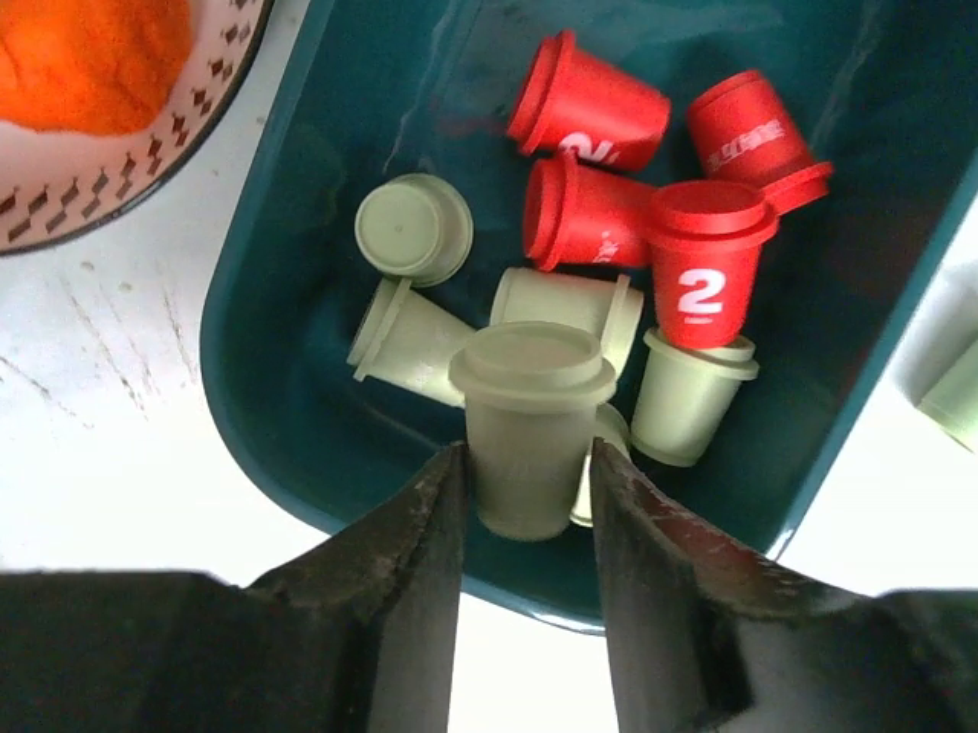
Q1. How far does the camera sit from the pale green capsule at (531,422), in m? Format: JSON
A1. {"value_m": 0.115}

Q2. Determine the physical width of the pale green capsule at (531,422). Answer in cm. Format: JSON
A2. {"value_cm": 2.7}

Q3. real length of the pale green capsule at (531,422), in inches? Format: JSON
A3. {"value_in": 1.8}

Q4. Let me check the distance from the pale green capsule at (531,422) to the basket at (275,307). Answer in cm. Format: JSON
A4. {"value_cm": 9.4}

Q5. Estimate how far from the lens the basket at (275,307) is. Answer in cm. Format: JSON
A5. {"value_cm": 17.2}

